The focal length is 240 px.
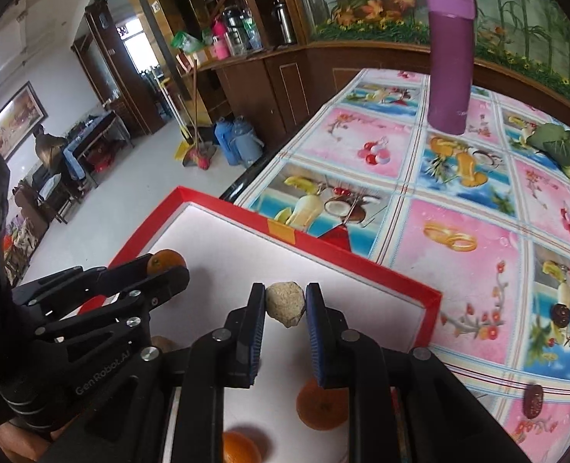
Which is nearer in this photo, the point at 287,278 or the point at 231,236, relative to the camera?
the point at 287,278

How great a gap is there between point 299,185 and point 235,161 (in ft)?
4.99

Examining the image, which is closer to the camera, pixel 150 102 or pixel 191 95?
pixel 191 95

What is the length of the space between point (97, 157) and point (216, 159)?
102.58 inches

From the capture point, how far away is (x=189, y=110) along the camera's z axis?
178.5cm

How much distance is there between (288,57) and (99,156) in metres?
3.41

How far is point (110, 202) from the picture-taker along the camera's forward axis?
2042mm

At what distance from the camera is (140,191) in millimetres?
1936

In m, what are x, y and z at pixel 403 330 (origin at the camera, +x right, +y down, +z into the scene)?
(0.081, 0.067, 0.137)

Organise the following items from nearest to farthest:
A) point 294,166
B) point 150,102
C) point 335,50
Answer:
1. point 294,166
2. point 335,50
3. point 150,102

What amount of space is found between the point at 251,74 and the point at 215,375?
1.47 metres

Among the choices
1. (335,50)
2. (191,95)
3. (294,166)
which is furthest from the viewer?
(191,95)

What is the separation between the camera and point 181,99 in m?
1.69

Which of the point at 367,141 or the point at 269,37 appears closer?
the point at 367,141

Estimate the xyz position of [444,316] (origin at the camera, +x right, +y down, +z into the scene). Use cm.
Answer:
(11.7, 6.2, 13.7)

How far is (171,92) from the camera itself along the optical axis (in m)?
1.68

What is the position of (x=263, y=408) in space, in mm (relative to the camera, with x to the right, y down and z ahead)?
(-14, 116, 123)

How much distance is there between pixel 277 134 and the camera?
4.855 ft

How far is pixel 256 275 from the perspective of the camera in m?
0.18

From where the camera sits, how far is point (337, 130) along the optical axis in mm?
295

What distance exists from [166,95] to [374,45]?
67.89 inches

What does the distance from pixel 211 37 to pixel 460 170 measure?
1.90 m

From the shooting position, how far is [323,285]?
0.17 m
